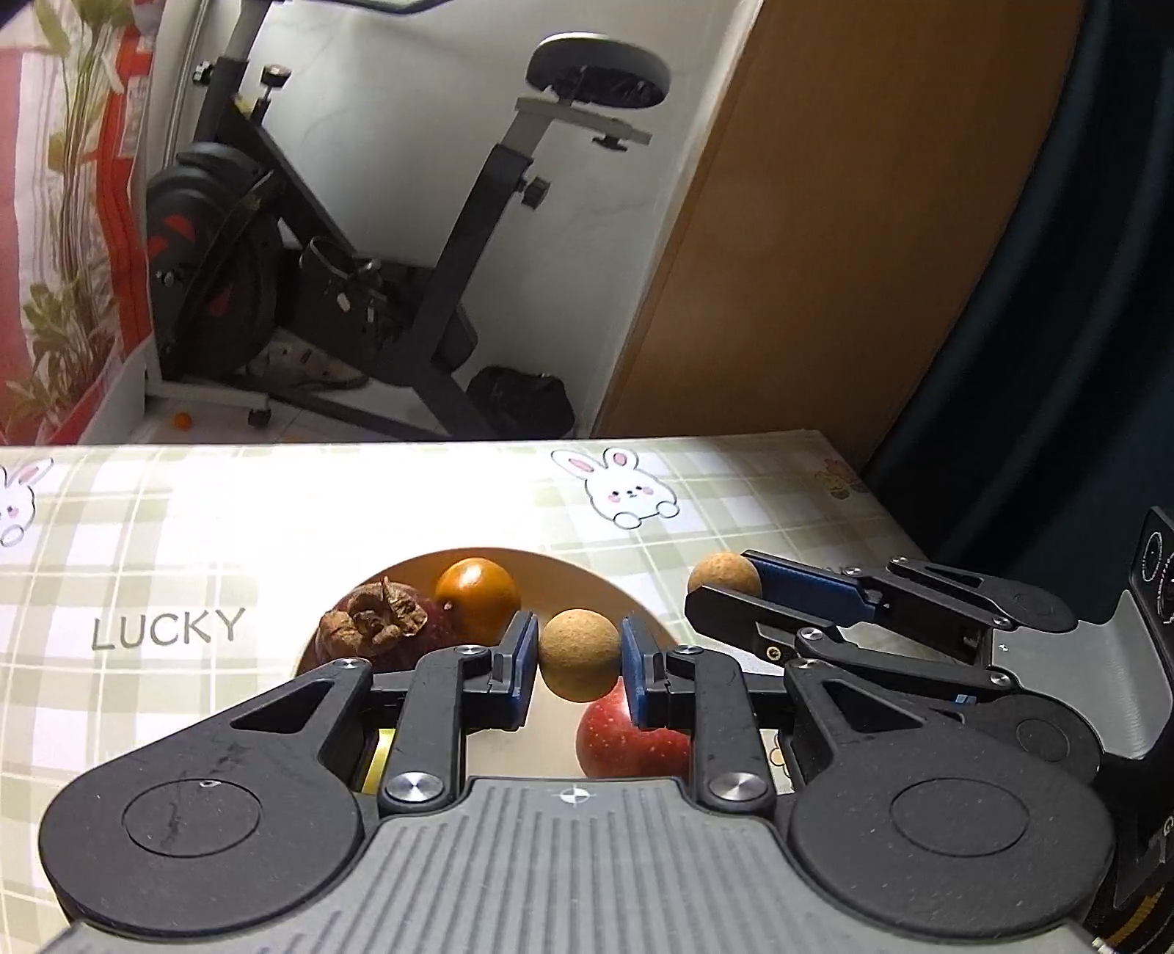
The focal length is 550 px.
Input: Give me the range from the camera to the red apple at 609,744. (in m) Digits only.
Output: 0.197
